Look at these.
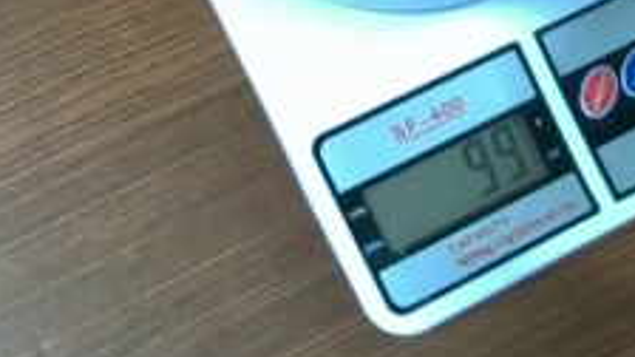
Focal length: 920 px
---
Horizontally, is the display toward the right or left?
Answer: Right.
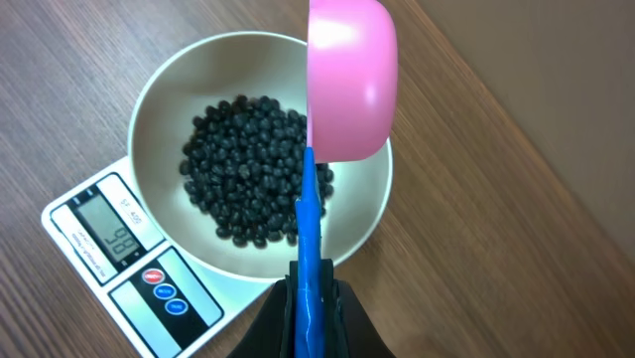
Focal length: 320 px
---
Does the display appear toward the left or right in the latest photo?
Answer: Left.
